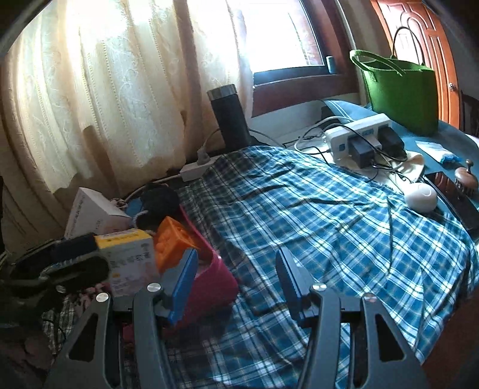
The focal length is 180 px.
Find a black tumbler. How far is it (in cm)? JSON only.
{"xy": [223, 97], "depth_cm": 37.0}
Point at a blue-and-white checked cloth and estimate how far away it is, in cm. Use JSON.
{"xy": [350, 230], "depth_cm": 18.4}
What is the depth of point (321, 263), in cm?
16.7
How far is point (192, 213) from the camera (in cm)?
31.6
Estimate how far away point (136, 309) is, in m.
0.059
